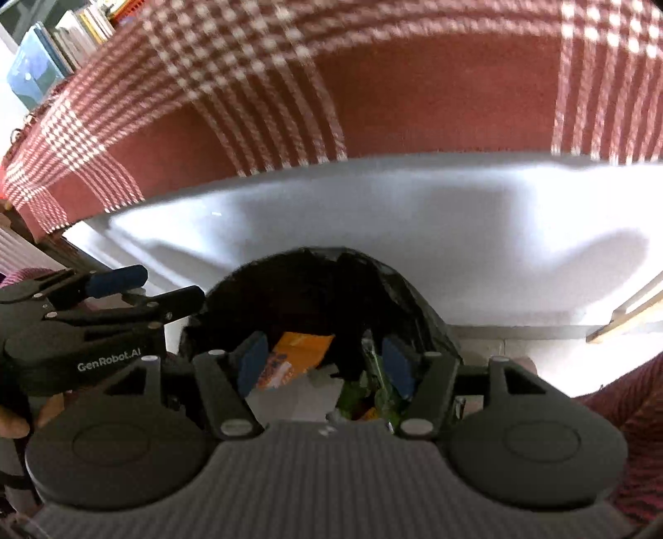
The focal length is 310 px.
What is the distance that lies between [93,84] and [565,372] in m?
0.79

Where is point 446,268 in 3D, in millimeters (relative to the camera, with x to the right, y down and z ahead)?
(147, 4, 362)

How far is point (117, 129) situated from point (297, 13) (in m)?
0.17

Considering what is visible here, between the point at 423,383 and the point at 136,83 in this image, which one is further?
the point at 136,83

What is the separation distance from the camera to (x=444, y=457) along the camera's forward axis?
0.155 ft

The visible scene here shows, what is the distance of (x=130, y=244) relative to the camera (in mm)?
524

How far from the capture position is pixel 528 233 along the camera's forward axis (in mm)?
265

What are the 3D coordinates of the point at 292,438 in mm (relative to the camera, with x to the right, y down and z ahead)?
(-7, 33, 53)

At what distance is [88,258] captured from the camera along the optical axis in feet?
2.12

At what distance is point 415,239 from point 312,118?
0.676 feet

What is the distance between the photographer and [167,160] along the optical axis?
0.682 ft

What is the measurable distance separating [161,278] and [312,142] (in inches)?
25.85

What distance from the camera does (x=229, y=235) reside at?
41.1 cm

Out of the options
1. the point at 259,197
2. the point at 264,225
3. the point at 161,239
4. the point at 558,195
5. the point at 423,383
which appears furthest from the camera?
the point at 161,239

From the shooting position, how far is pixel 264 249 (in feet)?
1.40

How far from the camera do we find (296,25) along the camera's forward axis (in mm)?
106

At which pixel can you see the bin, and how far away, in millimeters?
[406, 290], 281 millimeters

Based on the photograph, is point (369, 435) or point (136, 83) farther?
point (136, 83)
